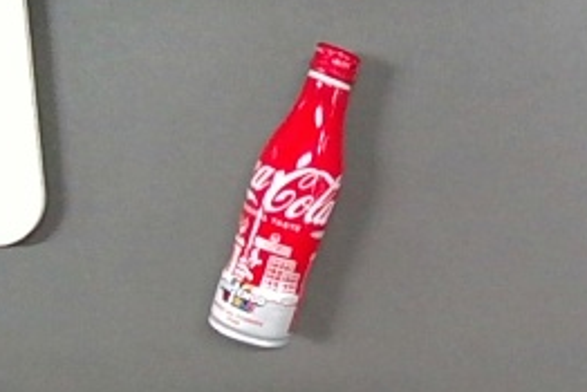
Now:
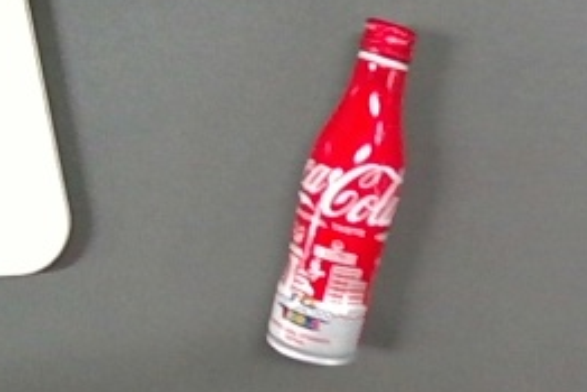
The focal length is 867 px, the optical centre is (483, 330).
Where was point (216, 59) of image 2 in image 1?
[186, 69]
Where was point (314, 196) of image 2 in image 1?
[259, 193]
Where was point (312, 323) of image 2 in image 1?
[248, 306]
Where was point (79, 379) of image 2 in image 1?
[39, 346]
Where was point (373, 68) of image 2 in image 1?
[319, 85]
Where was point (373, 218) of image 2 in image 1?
[309, 216]
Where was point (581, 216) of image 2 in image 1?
[500, 232]
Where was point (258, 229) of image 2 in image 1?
[210, 221]
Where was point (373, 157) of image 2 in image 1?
[313, 163]
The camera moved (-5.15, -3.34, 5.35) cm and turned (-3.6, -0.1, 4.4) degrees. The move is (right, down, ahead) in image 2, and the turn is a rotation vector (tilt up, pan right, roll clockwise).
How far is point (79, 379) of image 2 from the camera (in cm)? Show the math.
Same point in image 1: (39, 346)
Lens distortion: small
With the camera's turn undone = (39, 346) rotated by (3.6, 0.1, -4.4) degrees = (42, 325)
Shift in y = 325 - 379 = -54 px
Pixels from centre = 325 - 330 = -5 px
Depth = (focal length · move down - pixels from centre · move ahead) / shift = (867 · (-3.34) - (-5) · 5.35) / (-54) = (-2895.78 - (-26.75)) / (-54) = -2869.03 / (-54) = 53.1 cm
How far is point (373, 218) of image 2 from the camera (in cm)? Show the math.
Same point in image 1: (309, 216)
Lens distortion: small
With the camera's turn undone = (309, 216) rotated by (3.6, 0.1, -4.4) degrees = (298, 174)
Shift in x = 298 - 373 = -75 px
Pixels from centre = 298 - 483 = -185 px
Depth = (focal length · move right - pixels from centre · move ahead) / shift = (867 · (-5.15) - (-185) · 5.35) / (-75) = (-4465.05 - (-989.75)) / (-75) = -3475.3 / (-75) = 46.3 cm
